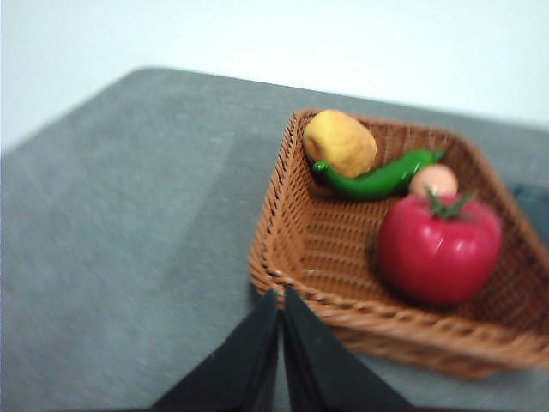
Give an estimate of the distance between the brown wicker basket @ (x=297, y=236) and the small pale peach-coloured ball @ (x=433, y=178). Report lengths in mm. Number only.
153

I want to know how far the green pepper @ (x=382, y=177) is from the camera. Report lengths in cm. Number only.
38.3

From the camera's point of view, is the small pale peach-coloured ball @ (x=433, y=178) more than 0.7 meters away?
Nope

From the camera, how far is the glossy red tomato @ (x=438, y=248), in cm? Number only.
24.3

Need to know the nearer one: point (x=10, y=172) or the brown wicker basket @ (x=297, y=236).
brown wicker basket @ (x=297, y=236)

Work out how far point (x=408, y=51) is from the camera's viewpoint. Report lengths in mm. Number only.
664

